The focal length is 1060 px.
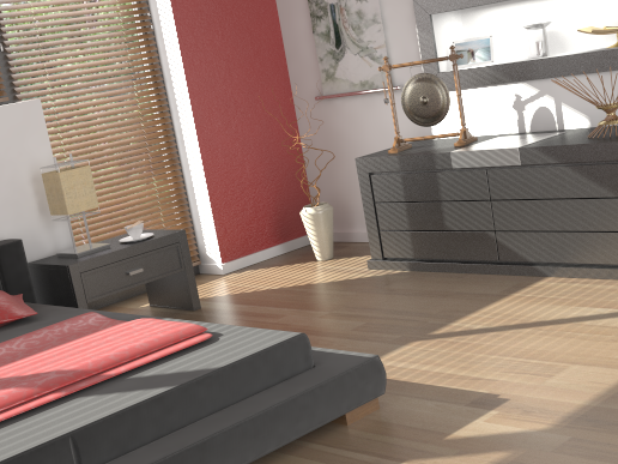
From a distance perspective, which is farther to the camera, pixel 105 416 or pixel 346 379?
pixel 346 379

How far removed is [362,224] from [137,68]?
1.64 m

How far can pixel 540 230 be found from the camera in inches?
193

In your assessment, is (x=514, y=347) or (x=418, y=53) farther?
(x=418, y=53)

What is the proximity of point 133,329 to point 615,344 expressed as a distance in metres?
1.73

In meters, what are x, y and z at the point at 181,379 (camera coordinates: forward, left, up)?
(3.23, 0.39, -0.45)

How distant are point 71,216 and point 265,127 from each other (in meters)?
1.38

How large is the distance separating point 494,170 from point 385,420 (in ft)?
6.26

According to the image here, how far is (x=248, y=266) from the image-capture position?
6420 millimetres

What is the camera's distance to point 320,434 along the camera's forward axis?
3429 millimetres

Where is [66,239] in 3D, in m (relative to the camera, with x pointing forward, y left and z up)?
(5.50, 1.25, -0.04)

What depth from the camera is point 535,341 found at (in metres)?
4.00

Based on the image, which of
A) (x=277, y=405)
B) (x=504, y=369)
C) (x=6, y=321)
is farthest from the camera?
(x=6, y=321)

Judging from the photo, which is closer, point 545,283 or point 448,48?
point 545,283

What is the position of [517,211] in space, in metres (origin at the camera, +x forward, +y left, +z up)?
(4.97, -0.98, 0.09)

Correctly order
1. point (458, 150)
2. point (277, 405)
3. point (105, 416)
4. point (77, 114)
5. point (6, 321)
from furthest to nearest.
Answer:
point (77, 114)
point (458, 150)
point (6, 321)
point (277, 405)
point (105, 416)

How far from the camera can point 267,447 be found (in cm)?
320

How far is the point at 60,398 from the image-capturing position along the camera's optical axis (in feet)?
10.7

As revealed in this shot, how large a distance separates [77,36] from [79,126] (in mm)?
504

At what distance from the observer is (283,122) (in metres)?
6.65

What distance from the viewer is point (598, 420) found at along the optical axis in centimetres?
314

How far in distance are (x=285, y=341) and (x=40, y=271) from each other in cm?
216

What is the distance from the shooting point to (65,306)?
5.13 m
